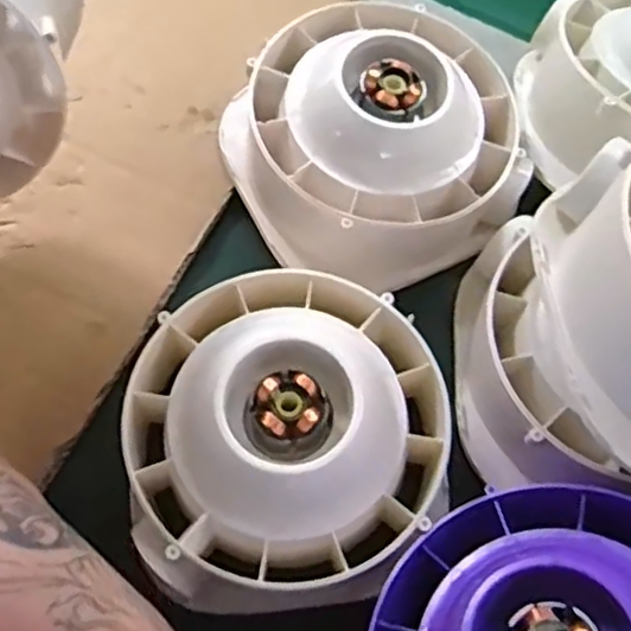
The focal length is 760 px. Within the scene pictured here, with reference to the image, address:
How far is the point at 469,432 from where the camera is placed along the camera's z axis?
1.134 ft

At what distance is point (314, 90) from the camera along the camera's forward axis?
357 millimetres

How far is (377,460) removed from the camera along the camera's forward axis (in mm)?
294

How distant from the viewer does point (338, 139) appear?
0.355 m

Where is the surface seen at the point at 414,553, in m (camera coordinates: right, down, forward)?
(0.037, 0.090, 0.285)

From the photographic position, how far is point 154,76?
0.420 m

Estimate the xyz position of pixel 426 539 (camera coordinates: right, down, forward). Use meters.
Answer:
(0.042, 0.085, 0.287)

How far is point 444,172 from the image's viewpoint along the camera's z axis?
343 millimetres

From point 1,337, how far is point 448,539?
22.2 cm

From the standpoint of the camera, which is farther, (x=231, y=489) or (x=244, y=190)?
(x=244, y=190)

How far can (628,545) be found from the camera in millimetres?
261

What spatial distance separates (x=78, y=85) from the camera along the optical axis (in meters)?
0.412

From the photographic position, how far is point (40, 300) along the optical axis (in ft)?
1.189

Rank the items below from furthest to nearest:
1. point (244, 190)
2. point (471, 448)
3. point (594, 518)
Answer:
point (244, 190) → point (471, 448) → point (594, 518)

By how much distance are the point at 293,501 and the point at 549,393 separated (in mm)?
113

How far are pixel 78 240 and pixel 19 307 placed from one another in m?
0.044

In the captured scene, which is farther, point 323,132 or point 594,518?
point 323,132

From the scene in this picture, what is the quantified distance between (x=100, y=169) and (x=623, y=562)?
30.3 centimetres

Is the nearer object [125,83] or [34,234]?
[34,234]

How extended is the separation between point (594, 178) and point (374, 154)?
4.03 inches

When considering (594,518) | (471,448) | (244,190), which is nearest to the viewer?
(594,518)

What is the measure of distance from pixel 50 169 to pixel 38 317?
0.271 feet

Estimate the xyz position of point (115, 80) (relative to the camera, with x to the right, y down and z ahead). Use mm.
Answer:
(-109, -129, 415)
